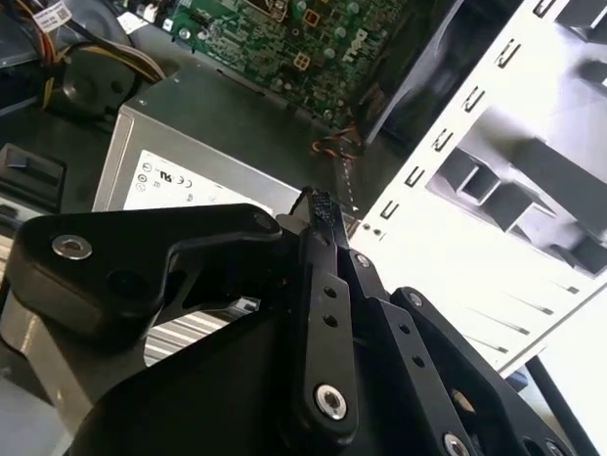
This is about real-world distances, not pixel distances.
Going straight from the spot at (525, 382) to the spot at (382, 86) covers 76.0 inches.
As far as I can tell, the spot at (382, 86) is 9.0 inches from the camera.
The depth of the spot at (313, 47) is 12.2 inches.
